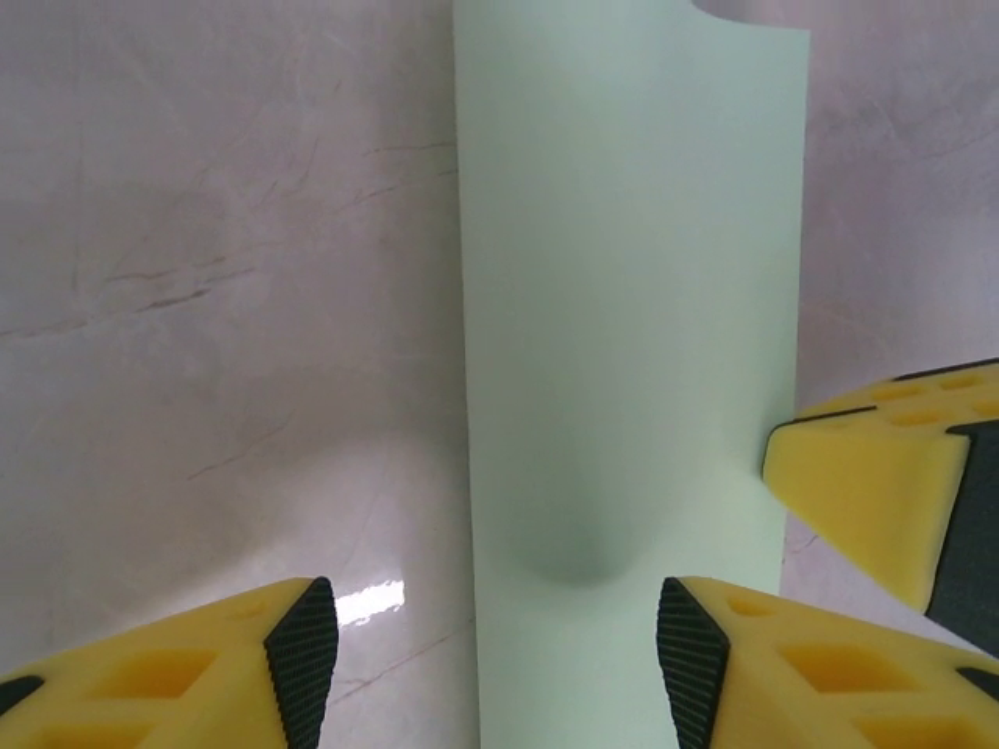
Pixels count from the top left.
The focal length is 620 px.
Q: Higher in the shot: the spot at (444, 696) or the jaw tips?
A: The jaw tips are higher in the shot.
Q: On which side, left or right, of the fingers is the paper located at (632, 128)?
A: Confirmed: right.
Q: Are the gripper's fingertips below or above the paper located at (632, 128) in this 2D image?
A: The gripper's fingertips appear below the paper located at (632, 128) in the 2D image.
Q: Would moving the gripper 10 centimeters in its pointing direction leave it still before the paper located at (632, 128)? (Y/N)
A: N
